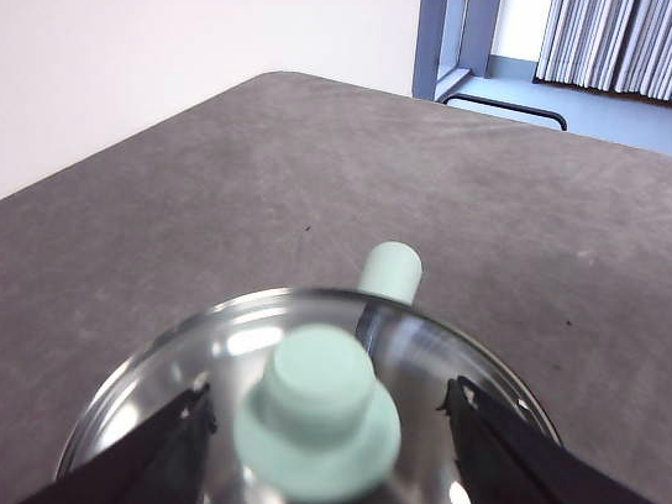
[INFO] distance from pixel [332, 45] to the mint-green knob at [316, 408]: 992 millimeters
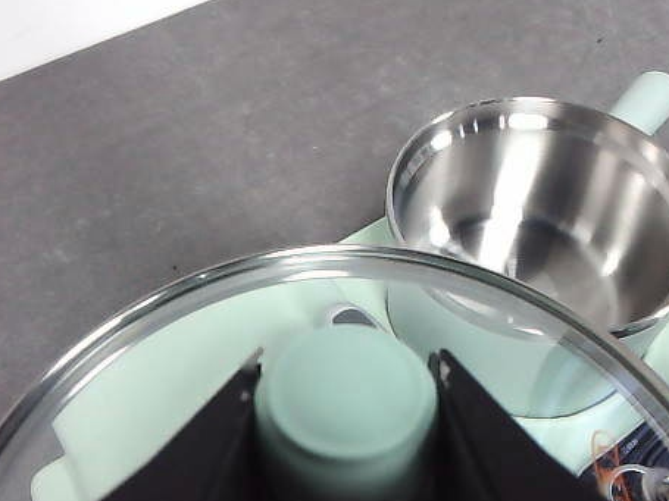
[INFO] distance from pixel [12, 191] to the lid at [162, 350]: 444 millimeters
